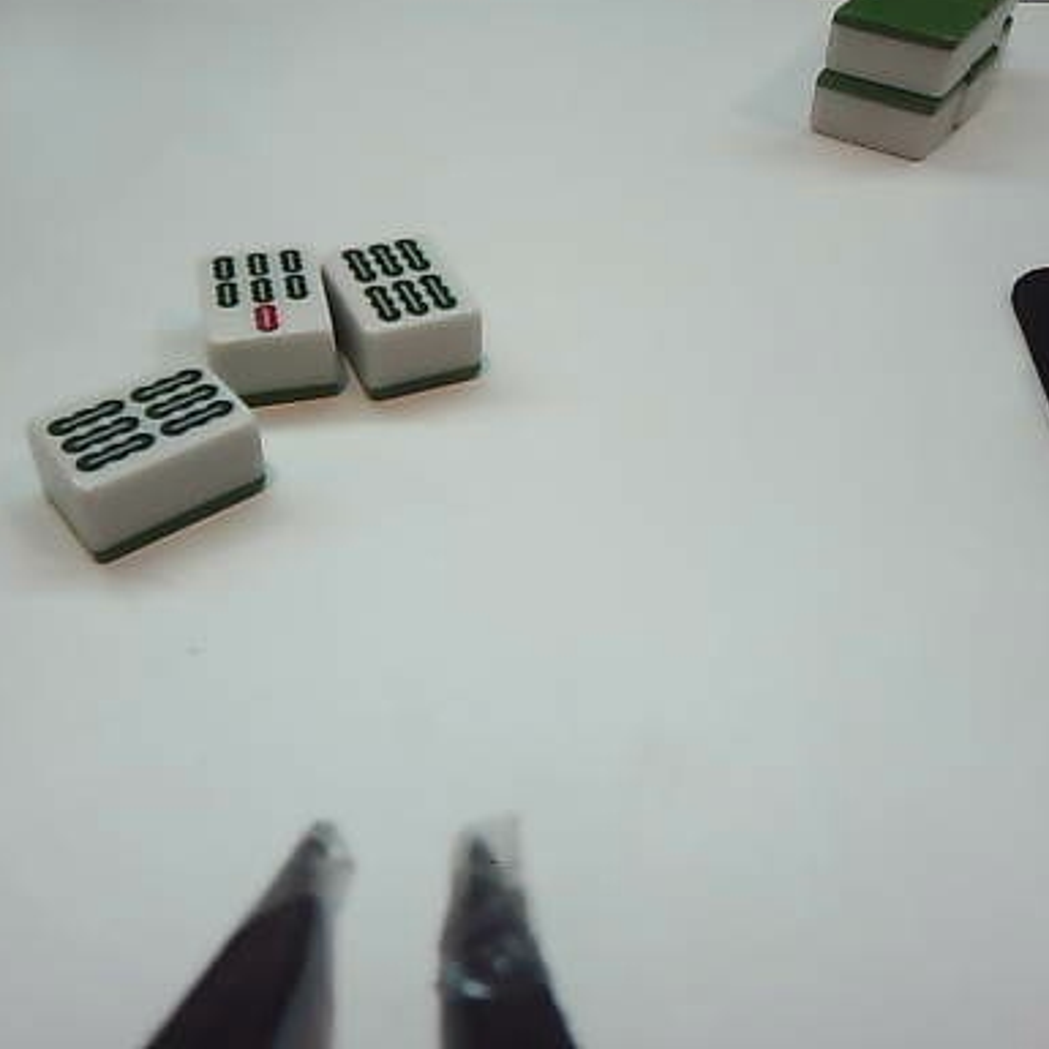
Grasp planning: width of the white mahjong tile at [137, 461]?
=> Measured across, the white mahjong tile at [137, 461] comes to 4.8 centimeters.
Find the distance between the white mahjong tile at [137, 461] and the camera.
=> In this image, the depth of the white mahjong tile at [137, 461] is roughly 27.6 centimeters.
